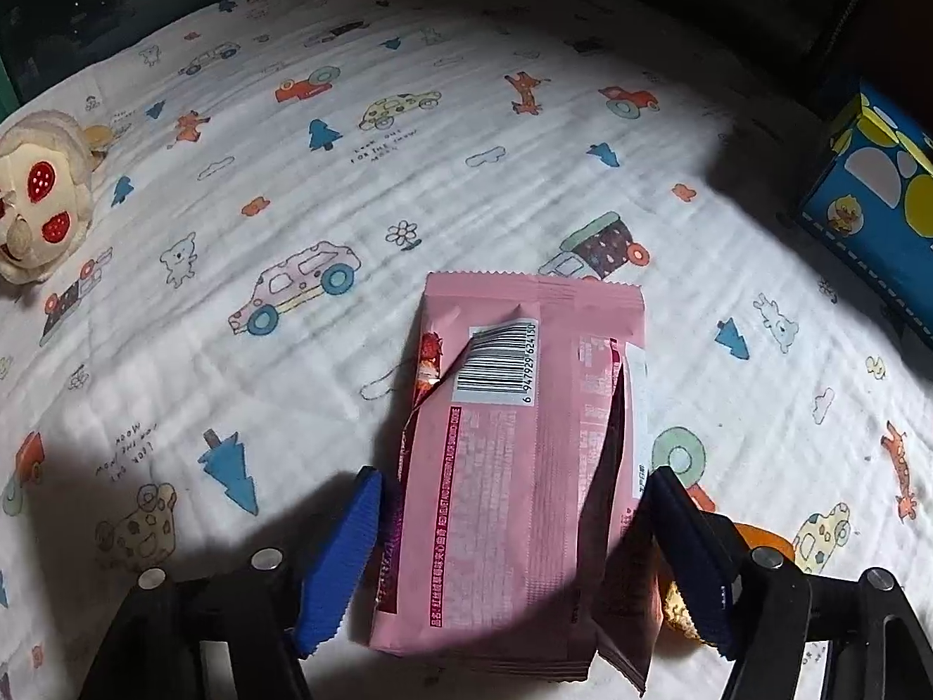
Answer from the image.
the torn pink snack wrapper seen at (519,560) width, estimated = 65 mm
measured depth of the torn pink snack wrapper seen at (519,560) = 98 mm
